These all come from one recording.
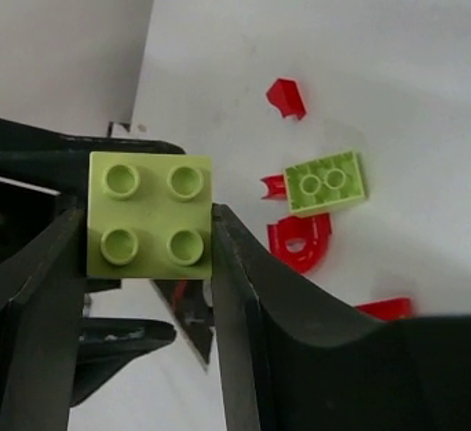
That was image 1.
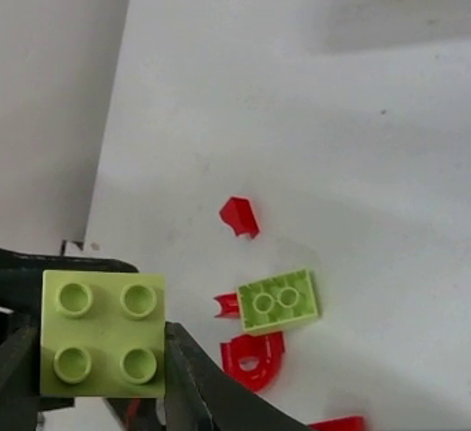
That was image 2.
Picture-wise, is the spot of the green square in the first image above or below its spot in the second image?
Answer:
Above
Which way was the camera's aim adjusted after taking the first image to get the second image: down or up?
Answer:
Up
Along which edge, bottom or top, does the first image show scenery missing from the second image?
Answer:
Bottom
